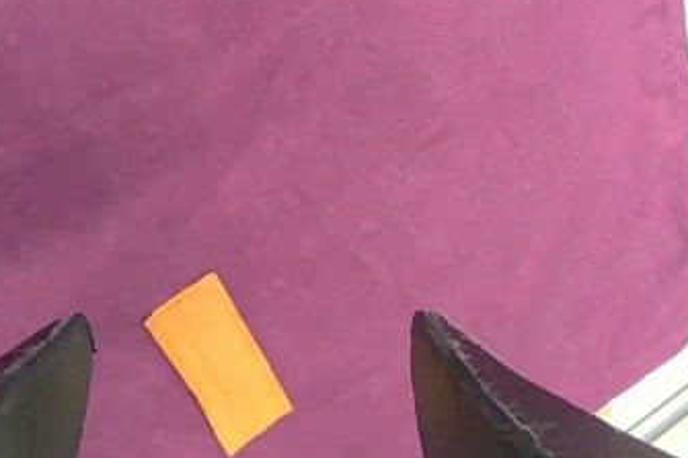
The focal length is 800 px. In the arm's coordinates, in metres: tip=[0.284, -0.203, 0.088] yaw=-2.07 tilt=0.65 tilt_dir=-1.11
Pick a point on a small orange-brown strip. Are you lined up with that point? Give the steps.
Small orange-brown strip: pixel (198, 327)
Where the gripper would land if lowered vertically: (150, 203)
Offset right in the picture ≈ 0.012 m
Offset up in the picture ≈ -0.039 m
Picture right, in the arm's axes = (cos(yaw), sin(yaw)) = (cos(-2.07), sin(-2.07)) = (-0.479, -0.878)
Picture up, in the arm's axes = (-sin(yaw), cos(yaw)) = (0.878, -0.479)
Move = offset right × picture right + offset up × picture up = 0.012 × (-0.479, -0.878) + (-0.039) × (0.878, -0.479) = (-0.040, 0.008) m
New position = tip + move = (0.284, -0.203) + (-0.040, 0.008) = (0.244, -0.195) m
Distance to move = √((-0.040)² + 0.008²) = 0.041 m
Lined up (within 0.02 m)? 0.041 ≥ 0.02, so no
